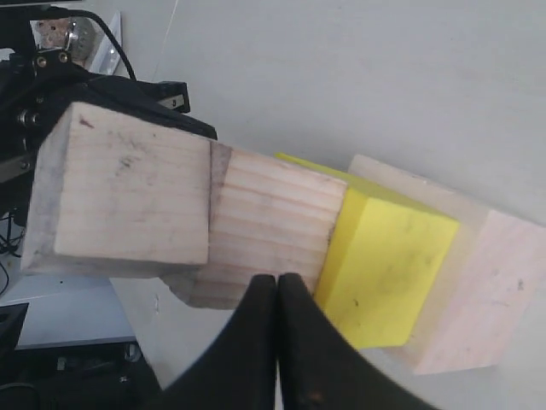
> camera to the tan cube near (269, 225) distance pls
Options: 13.2 centimeters | 35.7 centimeters | 8.0 centimeters | 21.7 centimeters
13.2 centimeters
> Can you tell how far point (235, 96) is from the camera?
Options: 52.1 centimeters | 32.4 centimeters | 20.2 centimeters
52.1 centimeters
> What's the z-distance of point (441, 66) from the camera?
Options: 29.4 centimeters | 61.2 centimeters
29.4 centimeters
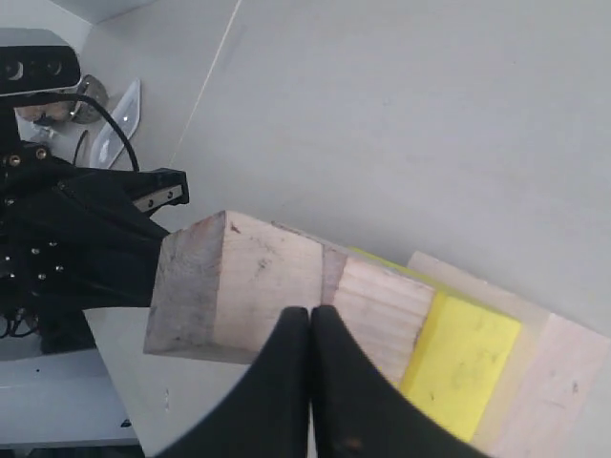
> camera to the top cube near (235, 286) distance pls
Options: 13.3 centimeters | 21.9 centimeters | 8.1 centimeters | 4.9 centimeters
13.3 centimeters
> Can you tell how far point (418, 146) is from the camera?
Options: 80.3 centimeters | 40.2 centimeters | 10.1 centimeters | 20.1 centimeters
40.2 centimeters
> What's the z-distance of point (600, 253) from the camera?
Options: 27.3 centimeters | 17.3 centimeters
27.3 centimeters
